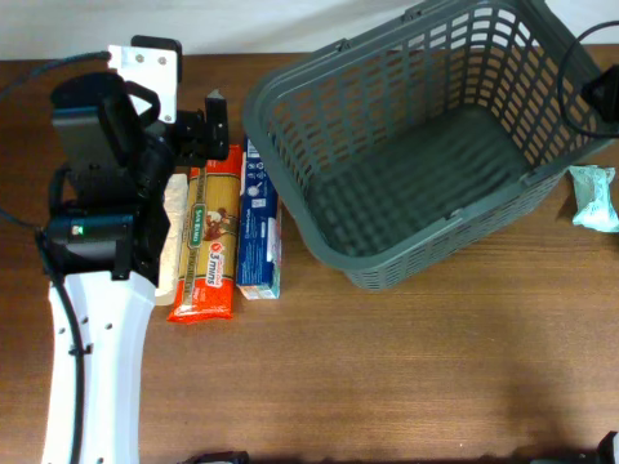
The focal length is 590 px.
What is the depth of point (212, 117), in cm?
61.7
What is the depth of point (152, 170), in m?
0.528
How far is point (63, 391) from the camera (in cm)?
41.1
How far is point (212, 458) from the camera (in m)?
0.690
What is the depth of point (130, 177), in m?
0.480
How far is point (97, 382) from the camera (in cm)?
41.3
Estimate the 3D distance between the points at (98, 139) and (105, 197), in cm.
5.7
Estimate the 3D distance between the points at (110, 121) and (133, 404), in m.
0.220
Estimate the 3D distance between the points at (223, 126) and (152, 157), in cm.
10.0
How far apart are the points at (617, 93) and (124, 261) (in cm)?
53.8
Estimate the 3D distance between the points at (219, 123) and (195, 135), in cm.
3.0
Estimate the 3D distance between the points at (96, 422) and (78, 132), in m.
0.216
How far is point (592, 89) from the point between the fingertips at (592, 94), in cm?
2.1
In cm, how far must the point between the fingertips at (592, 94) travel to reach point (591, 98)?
2.2
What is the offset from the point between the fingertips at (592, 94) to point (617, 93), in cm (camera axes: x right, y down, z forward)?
-0.8, 2.3, -10.7
